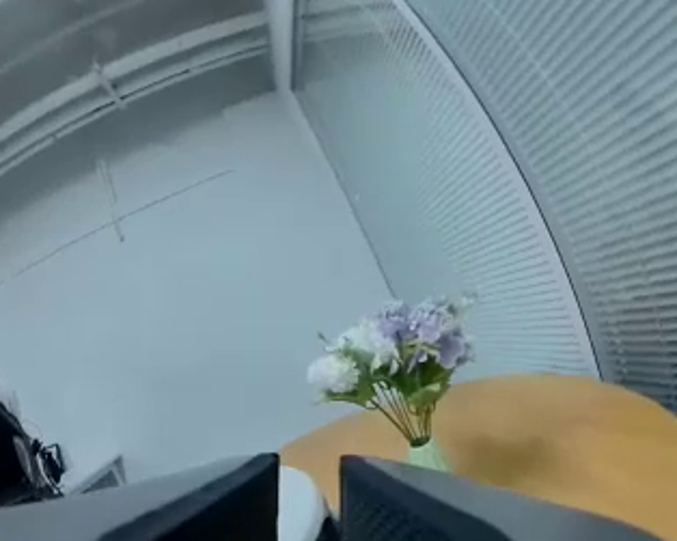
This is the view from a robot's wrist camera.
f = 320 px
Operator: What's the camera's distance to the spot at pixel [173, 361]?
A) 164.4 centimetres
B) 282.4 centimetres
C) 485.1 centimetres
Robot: A)
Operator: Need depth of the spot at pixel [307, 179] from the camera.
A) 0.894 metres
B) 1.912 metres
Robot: B)
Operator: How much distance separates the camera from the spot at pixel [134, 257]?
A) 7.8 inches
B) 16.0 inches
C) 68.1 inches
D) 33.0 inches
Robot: C)
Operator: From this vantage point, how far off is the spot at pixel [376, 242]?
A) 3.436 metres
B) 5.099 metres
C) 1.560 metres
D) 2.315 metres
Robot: C)
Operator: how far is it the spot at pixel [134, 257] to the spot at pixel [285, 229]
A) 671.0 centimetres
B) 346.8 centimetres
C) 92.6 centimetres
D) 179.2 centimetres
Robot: C)
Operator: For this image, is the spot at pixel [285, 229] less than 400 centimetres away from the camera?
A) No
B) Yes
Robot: B)
